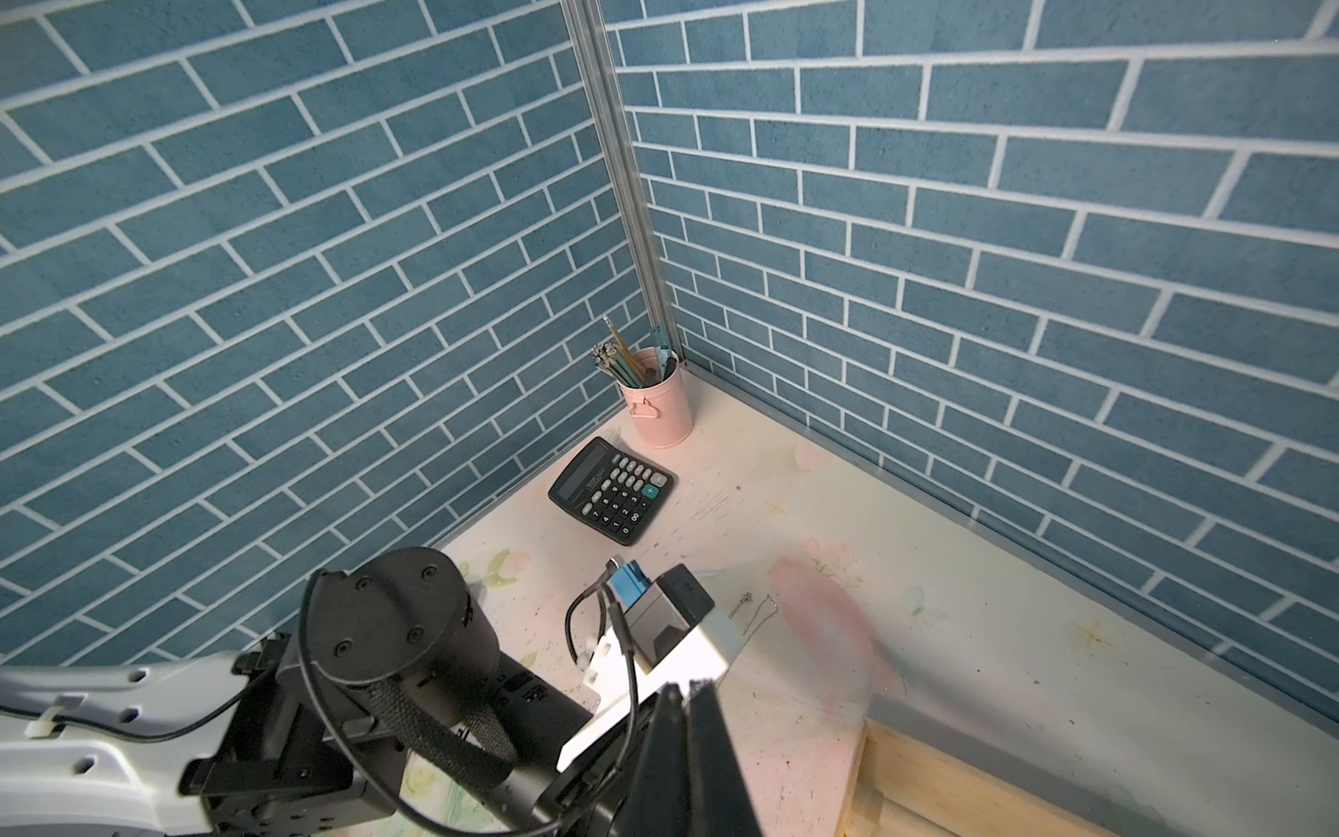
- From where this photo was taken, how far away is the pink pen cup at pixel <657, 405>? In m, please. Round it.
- Approximately 0.67 m.
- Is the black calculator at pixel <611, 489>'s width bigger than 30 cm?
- No.
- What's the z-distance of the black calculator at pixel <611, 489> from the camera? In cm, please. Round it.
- Around 67 cm.
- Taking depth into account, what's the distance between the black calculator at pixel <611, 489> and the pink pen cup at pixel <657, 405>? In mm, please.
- Straight line: 131 mm.
